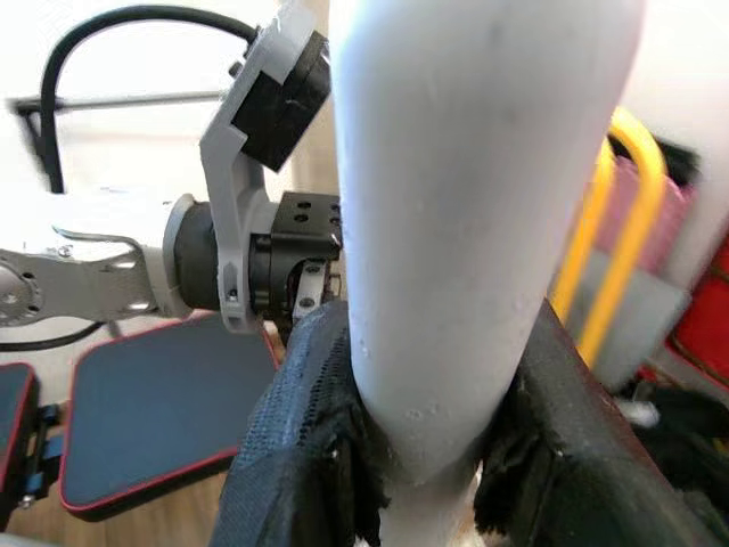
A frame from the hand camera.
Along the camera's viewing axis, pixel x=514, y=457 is 6.3 cm out.
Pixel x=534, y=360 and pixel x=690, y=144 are 103.9 cm apart.
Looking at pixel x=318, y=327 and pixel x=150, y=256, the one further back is pixel x=150, y=256.
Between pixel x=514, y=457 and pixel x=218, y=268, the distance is 15.7 cm.
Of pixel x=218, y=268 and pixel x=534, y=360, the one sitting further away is pixel x=218, y=268.
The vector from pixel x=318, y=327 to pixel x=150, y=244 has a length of 15.4 cm.
